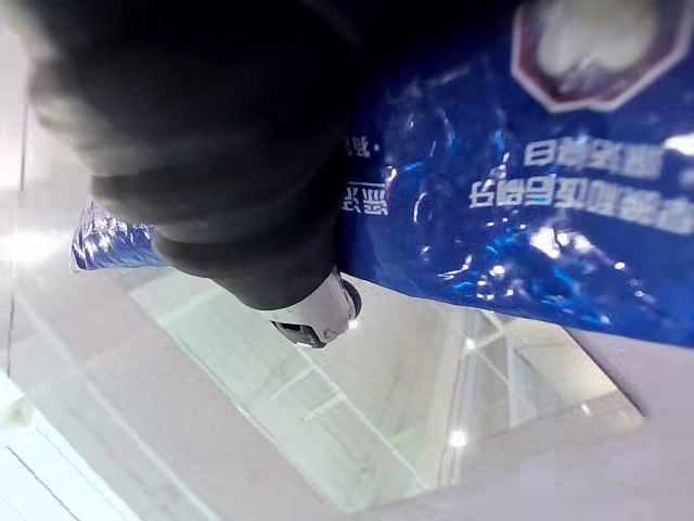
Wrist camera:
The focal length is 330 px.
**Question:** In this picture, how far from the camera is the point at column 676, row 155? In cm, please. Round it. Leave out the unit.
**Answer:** 6

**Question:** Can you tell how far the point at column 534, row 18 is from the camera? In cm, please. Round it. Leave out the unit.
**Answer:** 6

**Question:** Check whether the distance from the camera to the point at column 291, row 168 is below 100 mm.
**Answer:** Yes

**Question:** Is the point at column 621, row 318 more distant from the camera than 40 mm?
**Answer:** Yes

